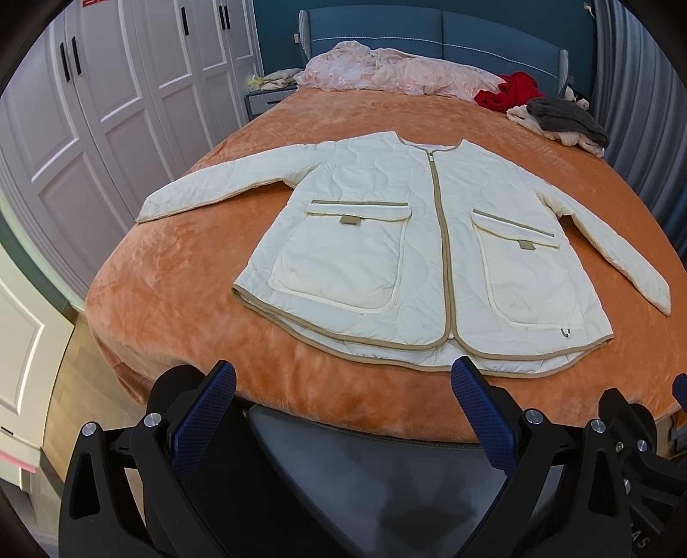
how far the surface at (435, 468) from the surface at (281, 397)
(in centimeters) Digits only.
18.2

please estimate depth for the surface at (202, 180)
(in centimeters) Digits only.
51.7

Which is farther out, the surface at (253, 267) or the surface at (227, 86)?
surface at (227, 86)

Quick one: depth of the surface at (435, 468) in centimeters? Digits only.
21.8

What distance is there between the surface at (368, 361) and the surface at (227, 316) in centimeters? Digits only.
18.0

